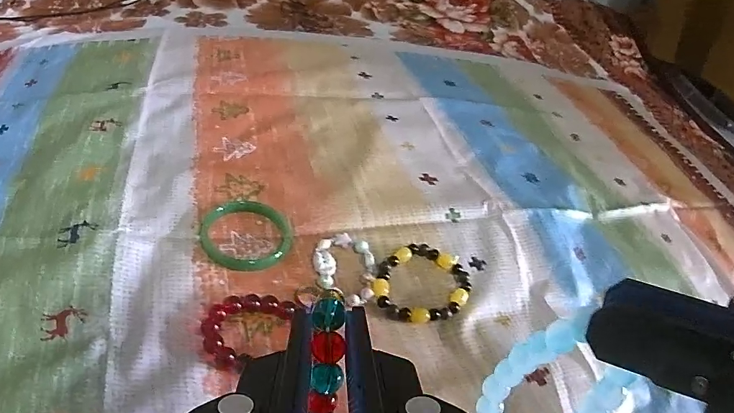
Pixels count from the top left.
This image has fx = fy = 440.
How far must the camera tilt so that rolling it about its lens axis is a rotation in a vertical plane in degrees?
40

